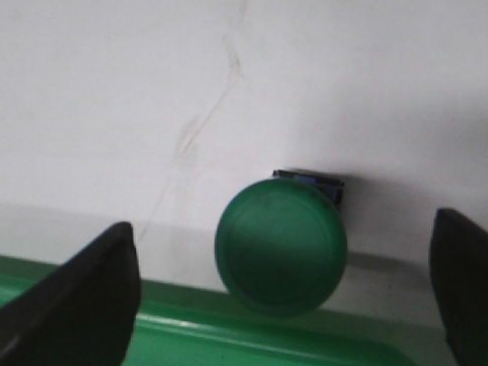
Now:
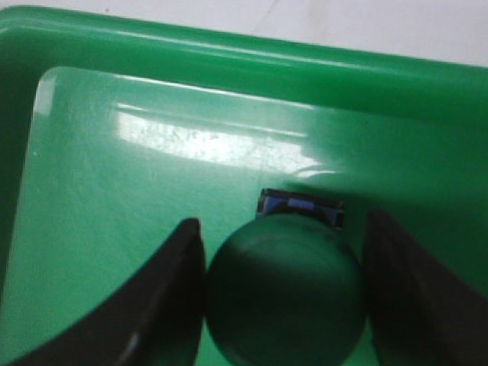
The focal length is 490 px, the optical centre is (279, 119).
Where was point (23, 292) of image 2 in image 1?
out of view
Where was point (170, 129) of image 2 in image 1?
hidden
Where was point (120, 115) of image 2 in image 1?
hidden
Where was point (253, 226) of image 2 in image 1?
moved
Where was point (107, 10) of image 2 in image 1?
out of view
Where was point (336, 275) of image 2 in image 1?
moved
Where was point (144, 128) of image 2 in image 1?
hidden
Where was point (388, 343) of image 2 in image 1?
on the gripper
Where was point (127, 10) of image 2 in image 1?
[10, 245]
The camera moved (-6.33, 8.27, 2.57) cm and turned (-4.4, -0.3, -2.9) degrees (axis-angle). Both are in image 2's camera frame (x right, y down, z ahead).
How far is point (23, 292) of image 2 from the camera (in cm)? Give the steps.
In image 1: out of view, so can't triangulate
Depth by eye ≈ 21.5 cm
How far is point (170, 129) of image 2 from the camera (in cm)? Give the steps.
In image 1: hidden, so can't triangulate
Depth by eye ≈ 21.1 cm
